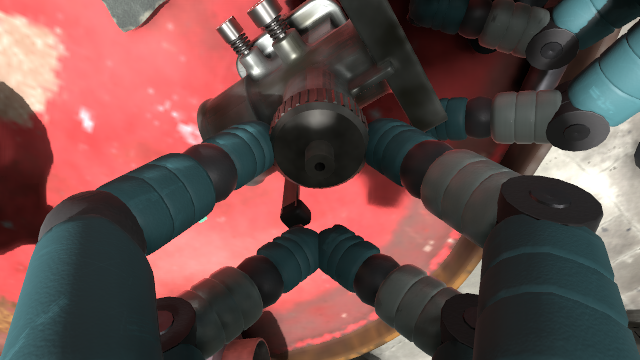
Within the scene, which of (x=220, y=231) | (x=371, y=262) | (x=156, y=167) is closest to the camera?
(x=156, y=167)

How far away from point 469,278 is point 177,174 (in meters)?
0.716

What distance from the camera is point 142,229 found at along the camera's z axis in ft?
0.257

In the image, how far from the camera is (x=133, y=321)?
0.053 meters

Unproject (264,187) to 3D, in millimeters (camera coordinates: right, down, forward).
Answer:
(-35, 5, 242)

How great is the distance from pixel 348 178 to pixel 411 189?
0.90 inches

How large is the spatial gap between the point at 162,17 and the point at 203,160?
124mm

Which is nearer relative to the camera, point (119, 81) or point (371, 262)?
point (371, 262)

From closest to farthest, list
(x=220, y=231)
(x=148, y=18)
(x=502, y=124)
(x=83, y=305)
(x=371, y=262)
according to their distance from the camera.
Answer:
(x=83, y=305), (x=371, y=262), (x=502, y=124), (x=148, y=18), (x=220, y=231)

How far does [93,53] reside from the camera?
7.60 inches

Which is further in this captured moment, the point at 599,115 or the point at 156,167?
the point at 599,115

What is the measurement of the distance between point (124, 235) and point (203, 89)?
0.492ft

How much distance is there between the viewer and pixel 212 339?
99mm

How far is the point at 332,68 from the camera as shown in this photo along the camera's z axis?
13.0 cm

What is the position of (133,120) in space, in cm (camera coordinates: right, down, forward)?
(-10.3, -3.3, 21.4)

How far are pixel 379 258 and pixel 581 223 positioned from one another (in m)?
0.058

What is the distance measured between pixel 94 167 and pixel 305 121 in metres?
0.183

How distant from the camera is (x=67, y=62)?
7.70 inches

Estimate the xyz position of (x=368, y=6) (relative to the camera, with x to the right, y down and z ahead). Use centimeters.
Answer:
(1.4, -5.1, 11.4)

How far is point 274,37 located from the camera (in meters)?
0.135

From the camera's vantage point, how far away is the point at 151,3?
0.175m

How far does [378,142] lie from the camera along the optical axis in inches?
4.22
